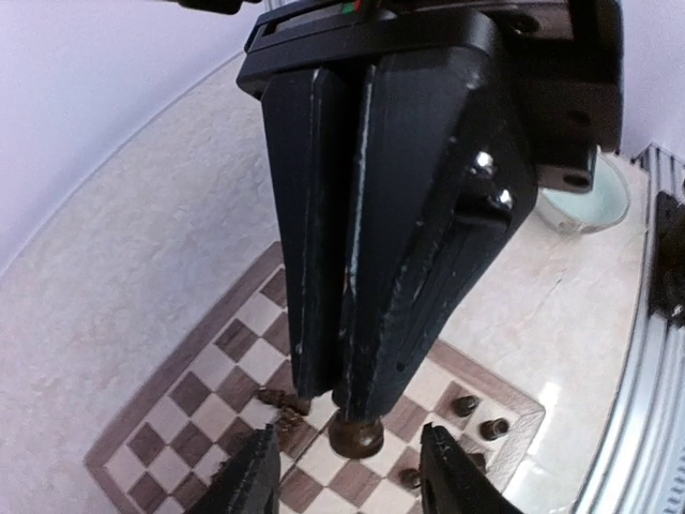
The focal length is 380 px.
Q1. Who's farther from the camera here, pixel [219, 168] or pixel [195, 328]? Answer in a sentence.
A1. My answer is pixel [219, 168].

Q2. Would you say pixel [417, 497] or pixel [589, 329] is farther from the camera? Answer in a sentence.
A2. It would be pixel [589, 329].

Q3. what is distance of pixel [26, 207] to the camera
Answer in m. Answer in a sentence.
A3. It's roughly 0.420 metres from the lens.

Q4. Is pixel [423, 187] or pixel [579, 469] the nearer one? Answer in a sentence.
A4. Pixel [423, 187] is closest.

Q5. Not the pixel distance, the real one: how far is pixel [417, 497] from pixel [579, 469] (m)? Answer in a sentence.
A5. It comes to 0.150 metres.

